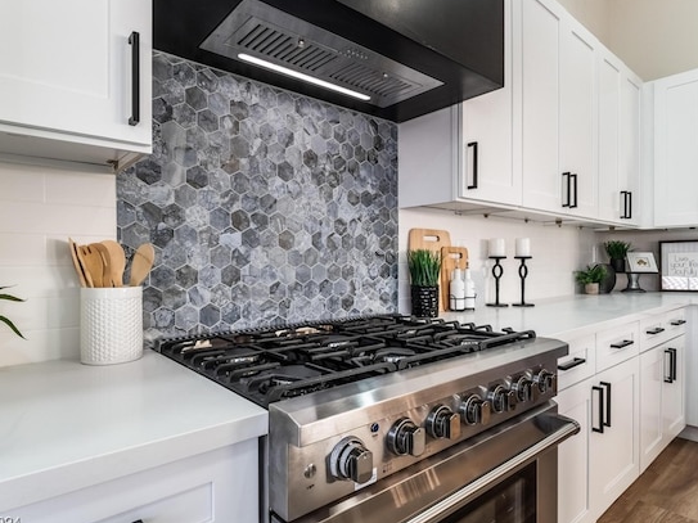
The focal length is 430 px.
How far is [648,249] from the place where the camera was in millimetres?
3214

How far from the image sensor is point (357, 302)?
170cm

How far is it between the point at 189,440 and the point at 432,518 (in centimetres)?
51

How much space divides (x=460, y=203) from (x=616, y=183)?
4.84 feet

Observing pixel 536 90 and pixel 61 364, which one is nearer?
pixel 61 364

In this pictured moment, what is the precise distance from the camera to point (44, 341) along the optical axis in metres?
1.09

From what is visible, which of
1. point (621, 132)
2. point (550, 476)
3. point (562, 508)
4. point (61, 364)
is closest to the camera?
point (61, 364)

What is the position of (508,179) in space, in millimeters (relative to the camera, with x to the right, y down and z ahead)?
(675, -348, 1796)

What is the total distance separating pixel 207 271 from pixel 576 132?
197 cm

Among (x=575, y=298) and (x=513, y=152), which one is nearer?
(x=513, y=152)

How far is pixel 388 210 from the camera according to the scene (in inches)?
71.4

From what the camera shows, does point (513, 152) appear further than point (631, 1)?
No

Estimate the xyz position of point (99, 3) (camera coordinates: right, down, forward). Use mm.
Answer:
(-503, -522, 883)

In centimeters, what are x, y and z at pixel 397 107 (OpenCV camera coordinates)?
(19, -59, 164)

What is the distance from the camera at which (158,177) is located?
4.11 feet

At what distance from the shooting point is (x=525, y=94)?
1.86 meters

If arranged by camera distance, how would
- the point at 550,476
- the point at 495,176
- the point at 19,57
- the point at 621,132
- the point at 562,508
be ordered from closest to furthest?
the point at 19,57, the point at 550,476, the point at 562,508, the point at 495,176, the point at 621,132

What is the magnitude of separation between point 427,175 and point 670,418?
2.05m

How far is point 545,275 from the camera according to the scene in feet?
8.65

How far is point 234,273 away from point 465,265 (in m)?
1.17

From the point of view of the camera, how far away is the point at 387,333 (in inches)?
51.2

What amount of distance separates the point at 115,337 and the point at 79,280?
0.70ft

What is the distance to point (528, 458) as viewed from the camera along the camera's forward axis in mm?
1067
